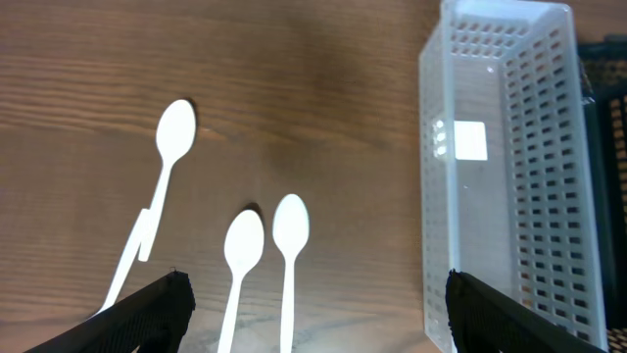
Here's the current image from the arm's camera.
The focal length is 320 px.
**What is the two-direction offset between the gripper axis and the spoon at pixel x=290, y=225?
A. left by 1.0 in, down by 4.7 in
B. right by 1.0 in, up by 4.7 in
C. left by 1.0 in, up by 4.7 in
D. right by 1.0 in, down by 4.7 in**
A. left by 1.0 in, down by 4.7 in

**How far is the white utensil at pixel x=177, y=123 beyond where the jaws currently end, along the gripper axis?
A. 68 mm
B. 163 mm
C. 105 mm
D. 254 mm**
D. 254 mm

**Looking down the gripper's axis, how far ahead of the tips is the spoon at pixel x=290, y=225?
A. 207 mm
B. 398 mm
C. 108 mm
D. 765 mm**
A. 207 mm

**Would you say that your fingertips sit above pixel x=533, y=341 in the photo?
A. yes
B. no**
A. yes

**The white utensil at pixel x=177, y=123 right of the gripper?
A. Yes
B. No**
B. No

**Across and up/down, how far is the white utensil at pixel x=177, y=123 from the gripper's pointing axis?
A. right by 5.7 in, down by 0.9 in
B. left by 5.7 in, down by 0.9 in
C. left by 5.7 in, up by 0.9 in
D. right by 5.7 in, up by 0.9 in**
B. left by 5.7 in, down by 0.9 in

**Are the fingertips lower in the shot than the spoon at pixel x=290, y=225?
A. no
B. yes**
B. yes

